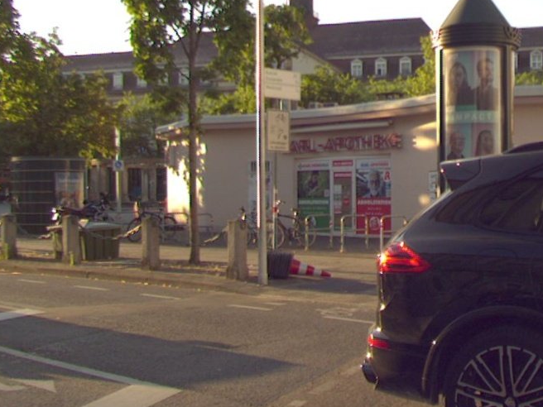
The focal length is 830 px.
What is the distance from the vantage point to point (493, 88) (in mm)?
14544

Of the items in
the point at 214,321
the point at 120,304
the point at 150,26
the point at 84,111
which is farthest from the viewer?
the point at 84,111

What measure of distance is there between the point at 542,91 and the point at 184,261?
9.70 metres

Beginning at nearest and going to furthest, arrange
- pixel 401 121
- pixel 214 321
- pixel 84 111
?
1. pixel 214 321
2. pixel 401 121
3. pixel 84 111

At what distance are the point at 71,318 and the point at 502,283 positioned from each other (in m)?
7.50

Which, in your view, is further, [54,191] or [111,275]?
[54,191]

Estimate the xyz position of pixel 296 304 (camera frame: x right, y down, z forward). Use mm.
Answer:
(395, 1396, 11901)

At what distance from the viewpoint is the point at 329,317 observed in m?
10.4

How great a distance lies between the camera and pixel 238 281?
560 inches

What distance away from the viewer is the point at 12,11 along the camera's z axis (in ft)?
78.0

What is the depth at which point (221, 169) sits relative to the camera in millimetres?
29368

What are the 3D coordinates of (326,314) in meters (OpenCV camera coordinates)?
(0.72, 1.36, 10.42)

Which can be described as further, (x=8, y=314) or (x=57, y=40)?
(x=57, y=40)

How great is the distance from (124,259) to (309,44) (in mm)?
22752

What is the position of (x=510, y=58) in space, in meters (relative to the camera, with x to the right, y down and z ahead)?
(4.39, -2.60, 14.70)

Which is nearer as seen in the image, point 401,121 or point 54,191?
point 401,121

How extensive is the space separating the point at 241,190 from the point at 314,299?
54.8 feet

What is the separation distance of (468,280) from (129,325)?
6.42 m

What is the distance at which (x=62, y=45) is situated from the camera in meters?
35.5

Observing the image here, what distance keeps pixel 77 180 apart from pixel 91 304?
19.0m

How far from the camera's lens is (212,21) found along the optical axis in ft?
57.3

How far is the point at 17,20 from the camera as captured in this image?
929 inches

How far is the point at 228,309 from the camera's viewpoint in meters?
11.2
